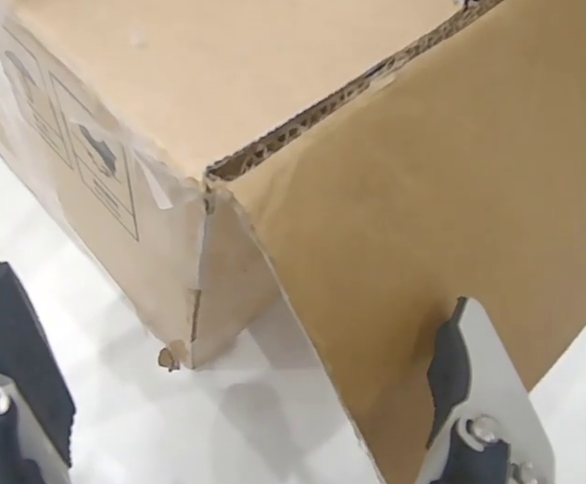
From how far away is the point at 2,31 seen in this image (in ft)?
0.407

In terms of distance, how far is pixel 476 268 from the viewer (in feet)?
0.508

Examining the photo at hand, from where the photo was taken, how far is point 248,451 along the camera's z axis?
216 mm

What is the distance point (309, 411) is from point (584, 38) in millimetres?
201

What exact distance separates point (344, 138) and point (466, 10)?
2.63 inches

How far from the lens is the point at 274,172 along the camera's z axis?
10.3cm

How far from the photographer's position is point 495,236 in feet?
0.526

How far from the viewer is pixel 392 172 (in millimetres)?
126

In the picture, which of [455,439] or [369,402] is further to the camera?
[369,402]

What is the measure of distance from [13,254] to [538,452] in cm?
25.7

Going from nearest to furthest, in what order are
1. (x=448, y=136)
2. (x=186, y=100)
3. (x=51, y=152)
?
(x=186, y=100) → (x=448, y=136) → (x=51, y=152)

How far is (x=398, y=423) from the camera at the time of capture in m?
0.135

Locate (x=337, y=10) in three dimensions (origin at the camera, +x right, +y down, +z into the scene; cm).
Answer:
(1.2, -6.7, 13.6)

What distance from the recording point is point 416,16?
14.0cm

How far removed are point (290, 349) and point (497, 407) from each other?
16.2 cm

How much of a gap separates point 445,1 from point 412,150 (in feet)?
0.174

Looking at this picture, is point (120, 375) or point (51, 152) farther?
point (120, 375)

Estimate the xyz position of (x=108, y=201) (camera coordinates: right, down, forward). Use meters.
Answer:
(-0.064, -0.015, 0.149)

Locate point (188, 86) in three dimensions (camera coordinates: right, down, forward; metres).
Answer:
(-0.026, -0.040, 0.113)

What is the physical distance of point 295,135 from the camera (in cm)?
11.0

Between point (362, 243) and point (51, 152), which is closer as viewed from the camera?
point (362, 243)

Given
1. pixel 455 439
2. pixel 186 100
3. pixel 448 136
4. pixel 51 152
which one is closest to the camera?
pixel 455 439
